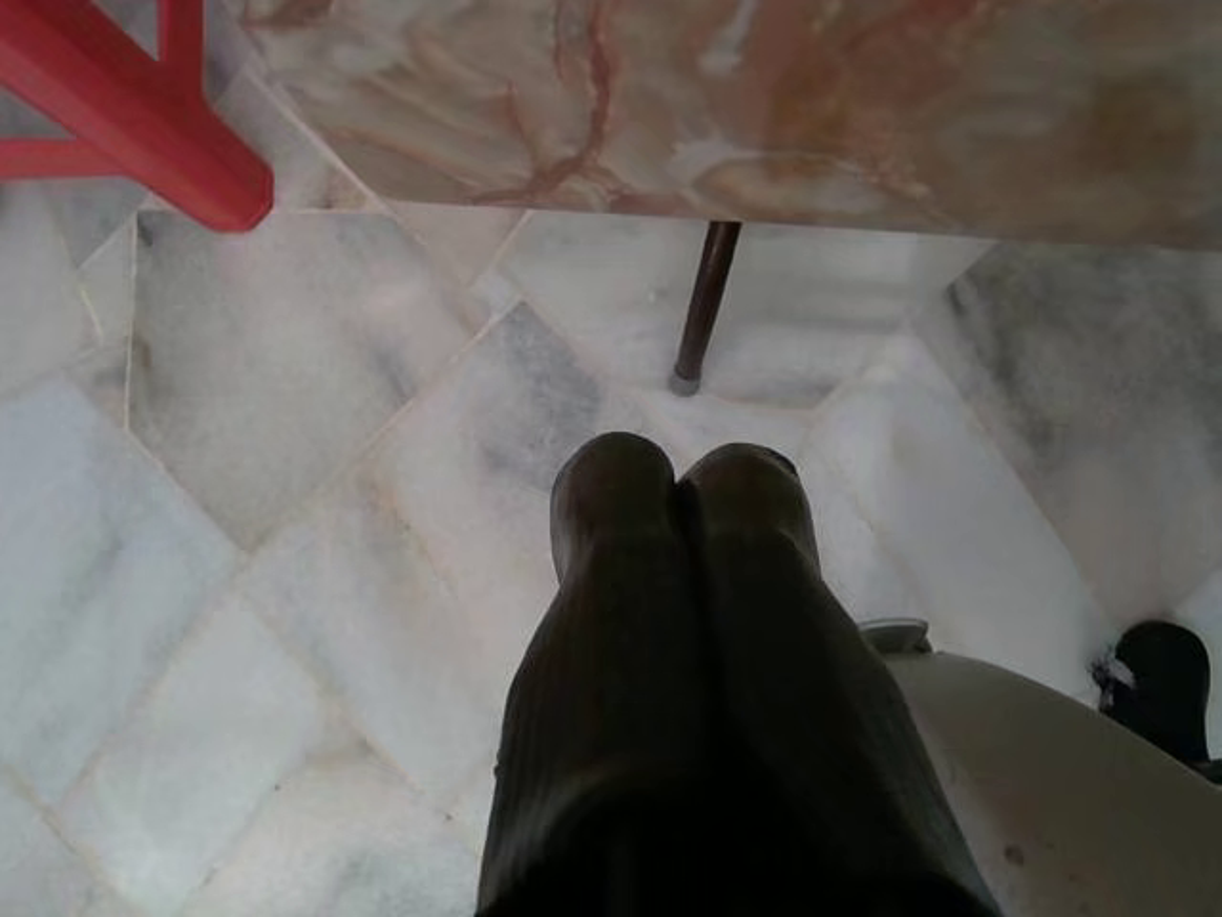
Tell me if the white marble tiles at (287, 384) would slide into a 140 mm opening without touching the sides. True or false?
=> False.
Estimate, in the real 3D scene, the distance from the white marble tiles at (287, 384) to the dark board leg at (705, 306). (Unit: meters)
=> 0.390 m.
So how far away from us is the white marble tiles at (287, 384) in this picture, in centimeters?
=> 68.8 cm.
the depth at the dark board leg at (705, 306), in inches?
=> 21.3 in.
